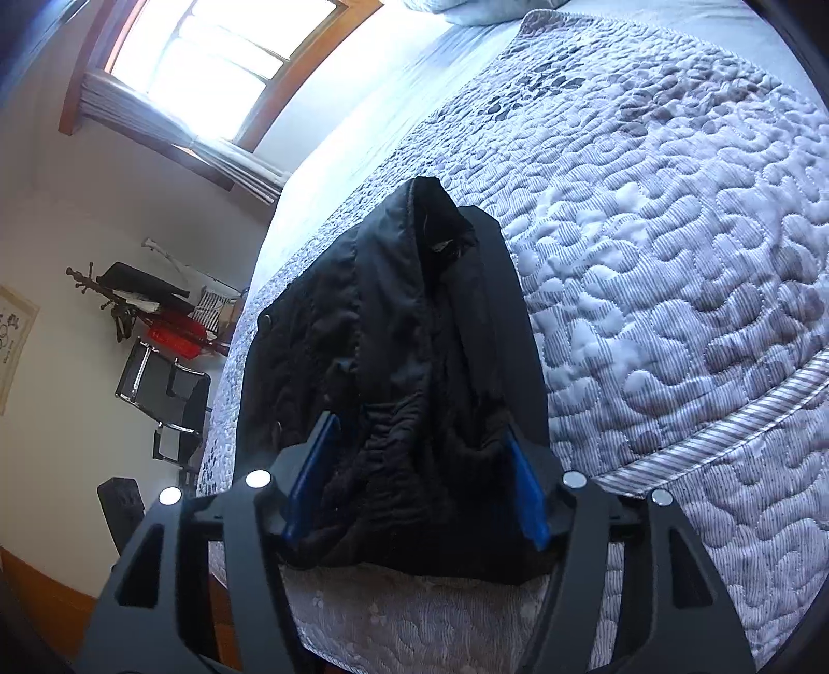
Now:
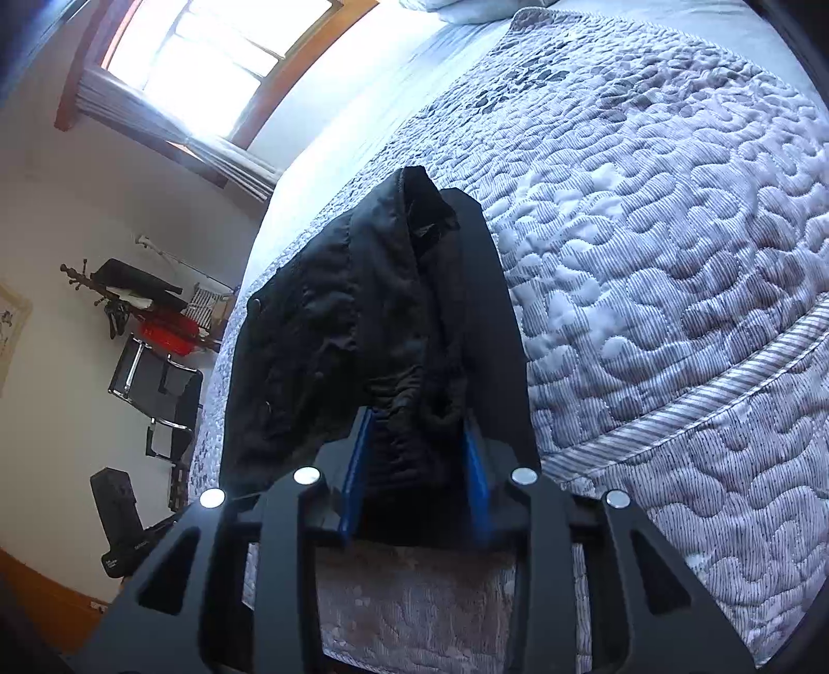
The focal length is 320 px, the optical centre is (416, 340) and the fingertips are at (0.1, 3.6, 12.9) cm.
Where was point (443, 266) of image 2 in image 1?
[462, 286]
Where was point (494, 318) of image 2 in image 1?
[514, 345]
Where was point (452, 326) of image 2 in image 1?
[473, 353]
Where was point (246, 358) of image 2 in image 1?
[257, 376]
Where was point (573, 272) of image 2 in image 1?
[597, 300]
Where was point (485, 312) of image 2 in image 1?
[504, 339]
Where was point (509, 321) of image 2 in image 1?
[529, 349]
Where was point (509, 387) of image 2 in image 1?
[529, 418]
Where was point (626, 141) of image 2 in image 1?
[649, 158]
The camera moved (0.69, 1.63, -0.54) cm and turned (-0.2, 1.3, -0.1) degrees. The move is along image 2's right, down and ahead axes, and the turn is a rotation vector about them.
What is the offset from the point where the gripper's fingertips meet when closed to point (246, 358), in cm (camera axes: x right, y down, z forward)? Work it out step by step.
In image 1: (257, 376)
Lens distortion: too large to triangulate
Depth by eye ≈ 23.0 cm
Right of the camera ≈ -13.7 cm
Down from the camera ≈ 1.5 cm
From the fingertips = (right, down, depth) - fingertips = (-13.7, 1.5, 23.0) - (0.1, 3.6, 12.9) = (-13.8, -2.1, 10.1) cm
Would the fingertips close on that exact spot? no
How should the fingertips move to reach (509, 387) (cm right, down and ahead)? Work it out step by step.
In image 1: (529, 418)
Lens distortion: too large to triangulate
Depth by eye ≈ 14.1 cm
Right of the camera ≈ 4.2 cm
Down from the camera ≈ 2.2 cm
From the fingertips = (right, down, depth) - fingertips = (4.2, 2.2, 14.1) - (0.1, 3.6, 12.9) = (4.1, -1.4, 1.2) cm
Would the fingertips close on that exact spot? no
